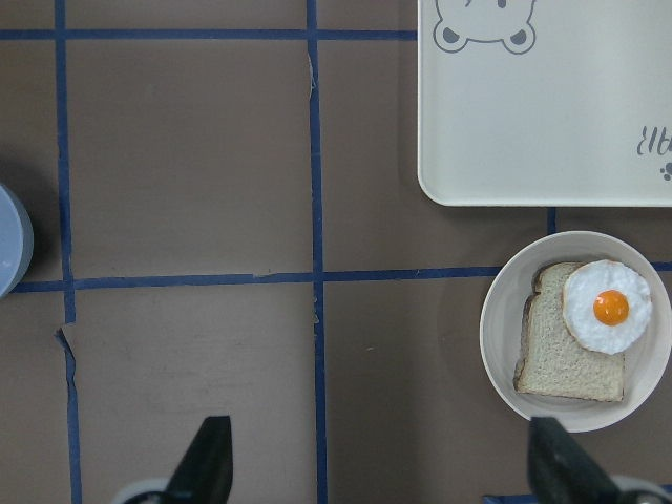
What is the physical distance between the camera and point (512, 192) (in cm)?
49.3

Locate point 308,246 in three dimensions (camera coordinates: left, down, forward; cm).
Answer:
(3.6, -0.6, 48.5)

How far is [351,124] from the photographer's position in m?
0.476

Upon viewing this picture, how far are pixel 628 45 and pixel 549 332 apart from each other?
0.972ft

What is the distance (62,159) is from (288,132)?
213mm

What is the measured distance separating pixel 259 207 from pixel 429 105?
0.193 m

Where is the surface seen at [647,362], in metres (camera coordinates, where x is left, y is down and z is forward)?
(-0.296, 0.108, 0.478)

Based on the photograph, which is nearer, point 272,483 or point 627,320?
point 627,320

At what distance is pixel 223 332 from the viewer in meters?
0.487

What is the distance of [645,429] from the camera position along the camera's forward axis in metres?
0.520

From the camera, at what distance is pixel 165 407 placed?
0.489 meters

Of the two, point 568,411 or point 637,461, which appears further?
point 637,461

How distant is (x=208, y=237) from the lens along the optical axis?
1.565 ft

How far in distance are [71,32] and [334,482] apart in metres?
0.507

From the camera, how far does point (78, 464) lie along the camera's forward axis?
1.602ft

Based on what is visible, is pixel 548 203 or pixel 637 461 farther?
pixel 637 461

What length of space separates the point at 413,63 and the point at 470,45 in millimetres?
59

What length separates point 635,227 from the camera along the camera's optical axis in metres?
0.510

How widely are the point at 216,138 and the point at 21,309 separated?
0.821 ft

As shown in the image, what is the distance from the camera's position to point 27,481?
0.487 m

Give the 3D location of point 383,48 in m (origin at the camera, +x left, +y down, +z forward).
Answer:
(-0.037, -0.196, 0.471)
